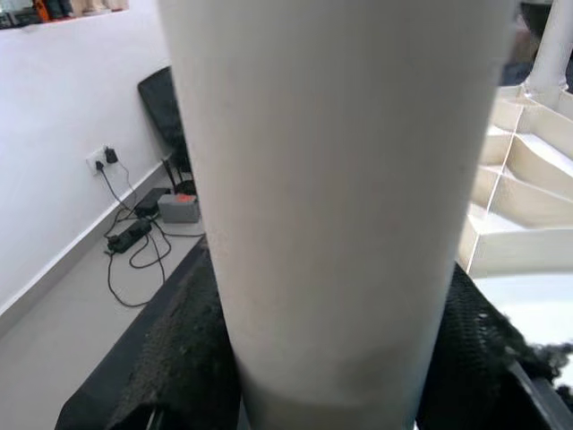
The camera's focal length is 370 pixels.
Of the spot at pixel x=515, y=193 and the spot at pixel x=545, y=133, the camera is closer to the spot at pixel x=515, y=193.
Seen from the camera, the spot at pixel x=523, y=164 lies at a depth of 15 in.
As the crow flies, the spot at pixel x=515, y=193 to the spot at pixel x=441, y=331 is 12 in.
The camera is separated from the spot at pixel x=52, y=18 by 46 in.
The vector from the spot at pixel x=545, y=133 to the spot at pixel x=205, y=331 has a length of 21 in.
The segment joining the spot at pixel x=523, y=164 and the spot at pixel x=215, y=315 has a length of 17 in.
